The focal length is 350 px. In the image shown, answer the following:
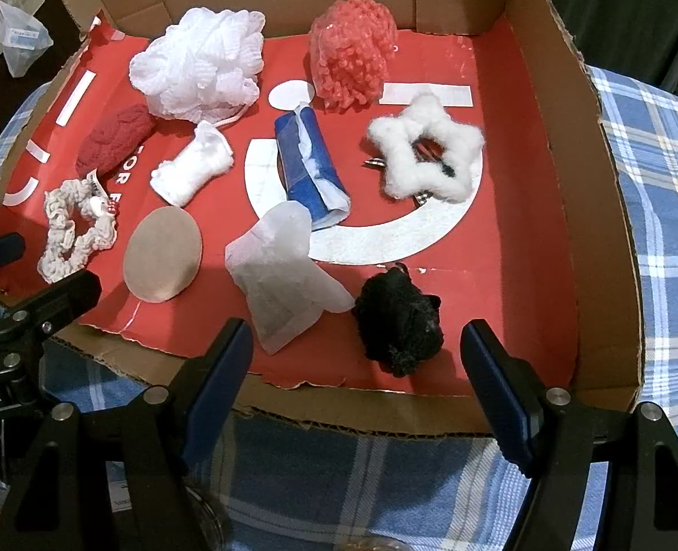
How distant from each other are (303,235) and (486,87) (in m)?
0.156

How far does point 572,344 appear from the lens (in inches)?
4.43

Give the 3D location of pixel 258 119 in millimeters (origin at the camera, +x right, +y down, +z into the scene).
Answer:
(-53, -99, 207)

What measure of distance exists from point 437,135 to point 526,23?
97 mm

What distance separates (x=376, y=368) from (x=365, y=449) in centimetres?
3.6

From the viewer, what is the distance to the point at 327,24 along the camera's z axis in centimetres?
17.0

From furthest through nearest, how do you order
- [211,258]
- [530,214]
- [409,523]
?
[211,258] > [530,214] > [409,523]

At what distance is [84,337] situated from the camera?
0.144 m

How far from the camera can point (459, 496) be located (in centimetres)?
12.5

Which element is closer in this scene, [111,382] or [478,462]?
[478,462]

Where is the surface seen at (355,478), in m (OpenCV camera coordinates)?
(0.006, 0.089, 0.135)

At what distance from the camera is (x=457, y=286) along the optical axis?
156 mm

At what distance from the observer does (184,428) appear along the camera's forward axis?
6.8 centimetres

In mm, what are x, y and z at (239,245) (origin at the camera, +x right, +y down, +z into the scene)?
(-49, -14, 167)

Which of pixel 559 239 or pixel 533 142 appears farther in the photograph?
pixel 533 142

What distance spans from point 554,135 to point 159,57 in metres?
0.223

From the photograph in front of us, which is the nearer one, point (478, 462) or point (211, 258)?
point (478, 462)

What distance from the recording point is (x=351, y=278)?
0.165 m

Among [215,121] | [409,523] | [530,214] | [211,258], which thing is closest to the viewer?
[409,523]

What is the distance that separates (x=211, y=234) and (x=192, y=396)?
0.125 meters

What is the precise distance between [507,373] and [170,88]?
0.214 meters

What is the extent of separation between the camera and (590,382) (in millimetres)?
95

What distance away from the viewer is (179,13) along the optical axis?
0.216 meters
